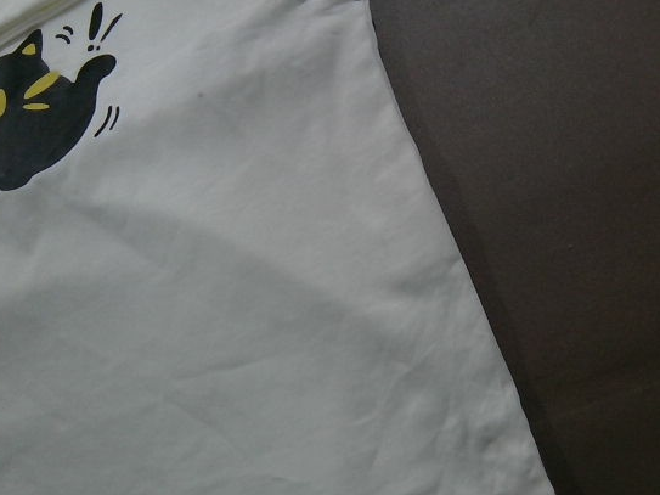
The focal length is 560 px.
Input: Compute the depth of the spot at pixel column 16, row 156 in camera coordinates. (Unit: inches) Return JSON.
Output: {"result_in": 13.4}
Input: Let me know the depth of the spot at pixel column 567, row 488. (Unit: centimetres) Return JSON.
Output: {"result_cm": 21.3}
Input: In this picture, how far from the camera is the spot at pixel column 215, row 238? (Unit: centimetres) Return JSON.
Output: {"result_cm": 28.5}
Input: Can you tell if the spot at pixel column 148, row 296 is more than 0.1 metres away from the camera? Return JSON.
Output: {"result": true}
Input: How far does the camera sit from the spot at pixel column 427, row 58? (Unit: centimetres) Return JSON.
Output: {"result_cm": 27.3}
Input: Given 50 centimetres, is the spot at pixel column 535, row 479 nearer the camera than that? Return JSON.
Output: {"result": true}
